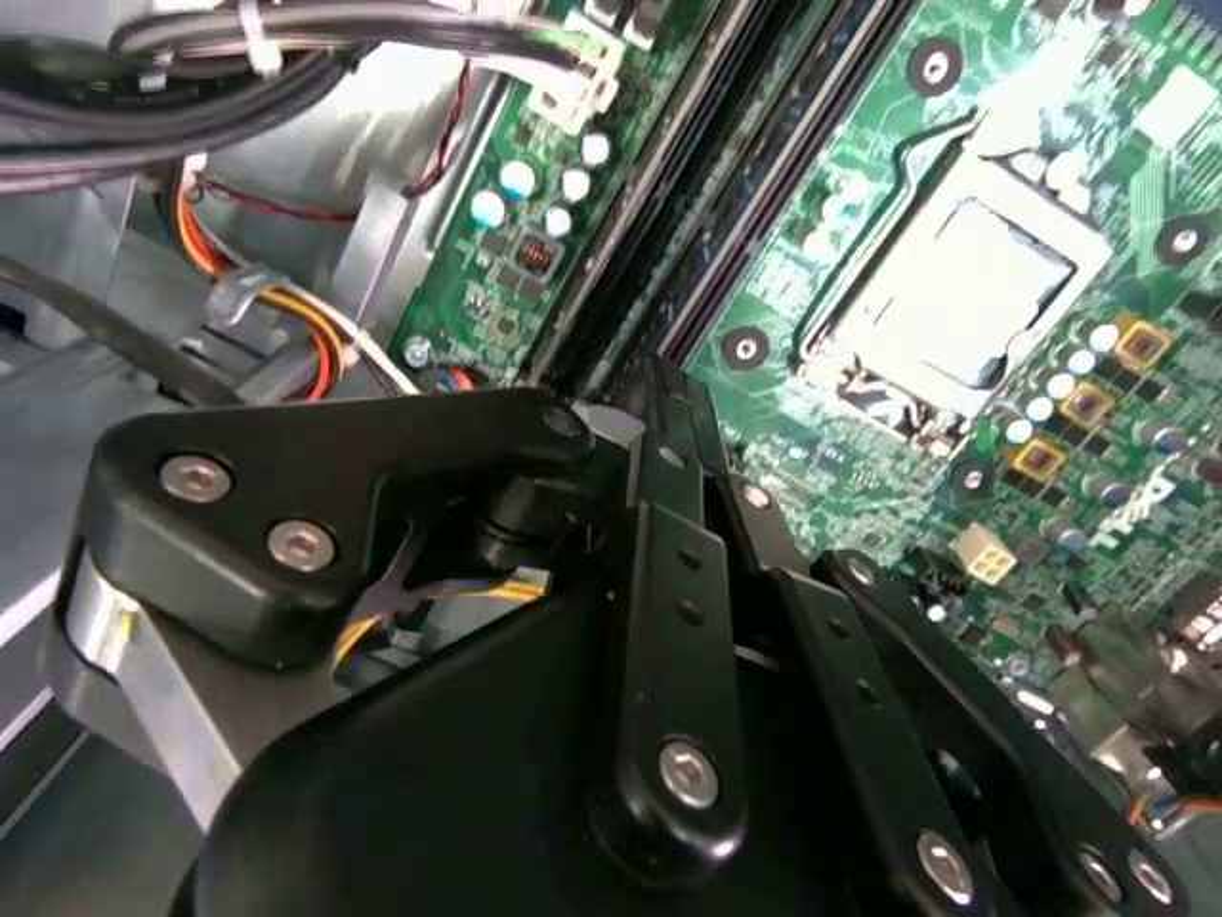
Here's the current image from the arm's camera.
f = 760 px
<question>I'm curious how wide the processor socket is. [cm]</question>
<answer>I'd put it at 4.8 cm.</answer>
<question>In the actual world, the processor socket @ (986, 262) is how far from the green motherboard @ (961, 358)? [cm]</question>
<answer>Roughly 2.4 cm.</answer>
